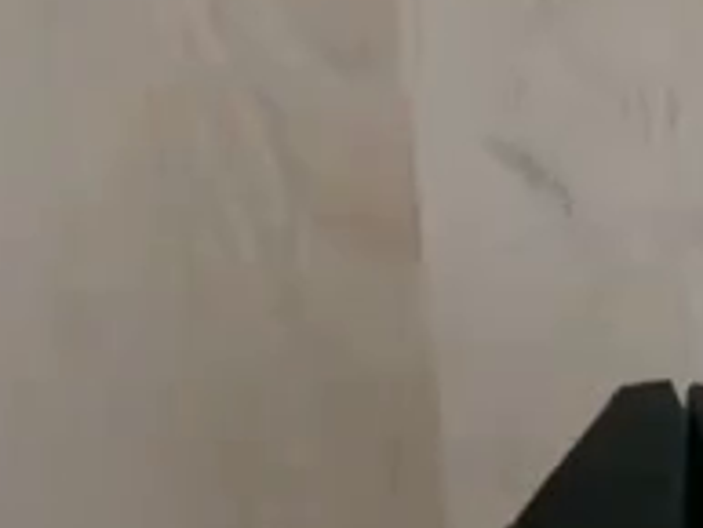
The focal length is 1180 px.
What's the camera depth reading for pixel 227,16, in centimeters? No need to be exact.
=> about 15 cm
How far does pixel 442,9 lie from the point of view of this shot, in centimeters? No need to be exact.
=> about 15 cm
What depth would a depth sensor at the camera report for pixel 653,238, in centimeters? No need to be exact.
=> about 14 cm
